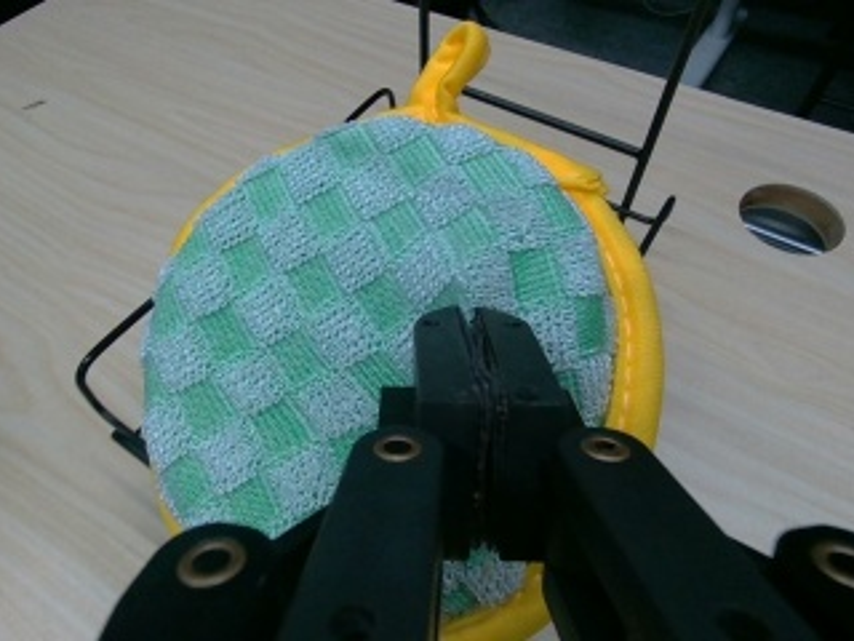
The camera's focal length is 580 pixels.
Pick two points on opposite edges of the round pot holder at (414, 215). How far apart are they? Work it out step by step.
Real size ≈ 12.2 cm
Edges: (146, 334), (615, 219)
Size in the image = √((615 - 146)² + (334 - 219)²) = 483 px
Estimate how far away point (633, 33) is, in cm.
154.8
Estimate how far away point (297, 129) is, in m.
0.352
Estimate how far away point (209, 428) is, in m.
0.127
